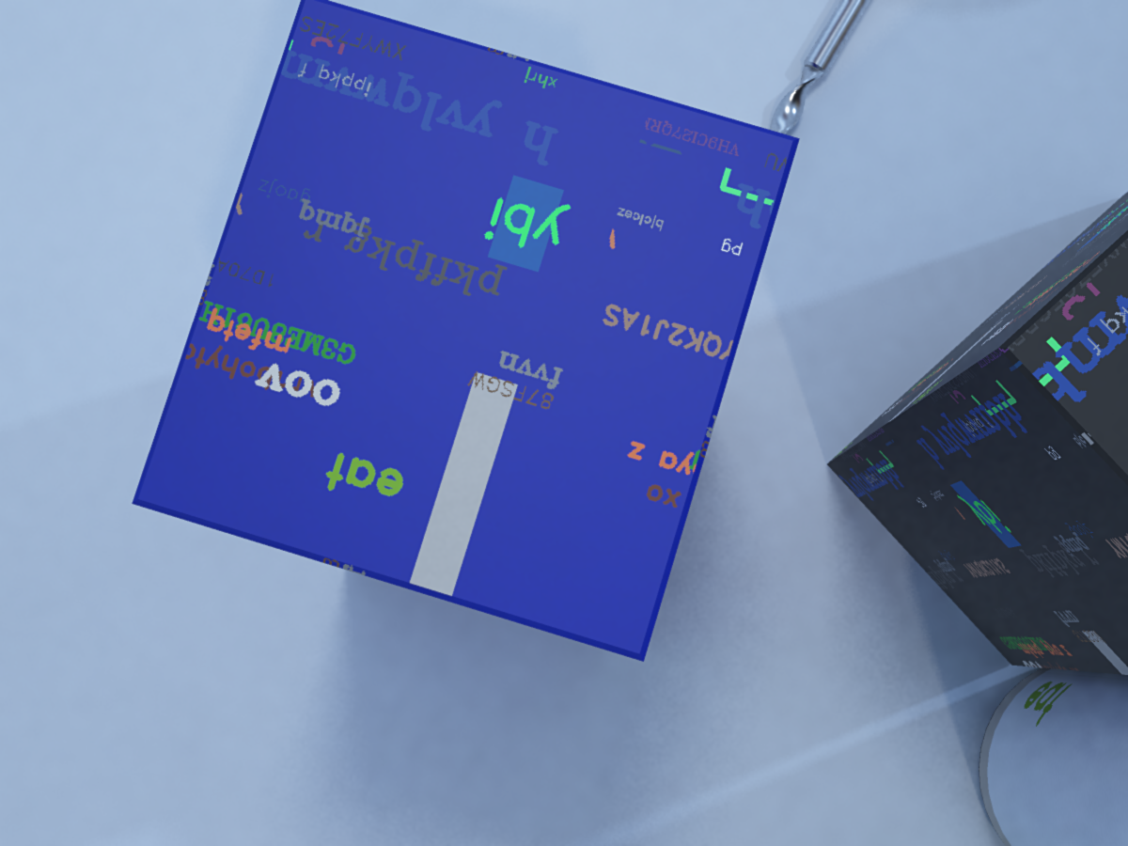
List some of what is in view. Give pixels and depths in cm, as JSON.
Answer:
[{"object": "box", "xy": [469, 325], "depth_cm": 21.6}]

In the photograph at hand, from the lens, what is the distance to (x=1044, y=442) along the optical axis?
0.837 ft

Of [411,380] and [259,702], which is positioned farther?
[259,702]

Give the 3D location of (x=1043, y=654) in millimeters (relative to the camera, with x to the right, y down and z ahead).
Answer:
(102, 49, 366)

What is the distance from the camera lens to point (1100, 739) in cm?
31.5

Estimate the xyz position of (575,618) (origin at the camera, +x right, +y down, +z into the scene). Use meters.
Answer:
(0.001, 0.024, 0.211)

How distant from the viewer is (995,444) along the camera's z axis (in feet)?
0.910

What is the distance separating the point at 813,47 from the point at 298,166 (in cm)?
22.8

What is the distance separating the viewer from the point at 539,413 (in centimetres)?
21.4

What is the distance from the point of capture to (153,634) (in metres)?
0.408

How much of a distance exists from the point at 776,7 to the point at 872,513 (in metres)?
0.127

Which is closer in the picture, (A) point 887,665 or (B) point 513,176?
(B) point 513,176

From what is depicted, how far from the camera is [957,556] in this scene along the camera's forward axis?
364 mm

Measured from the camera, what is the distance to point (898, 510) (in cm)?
38.1

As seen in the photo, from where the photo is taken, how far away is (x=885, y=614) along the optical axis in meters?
0.406

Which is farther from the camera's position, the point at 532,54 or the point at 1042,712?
the point at 532,54

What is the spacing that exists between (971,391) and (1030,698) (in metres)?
0.134

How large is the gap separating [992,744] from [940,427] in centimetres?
12.0
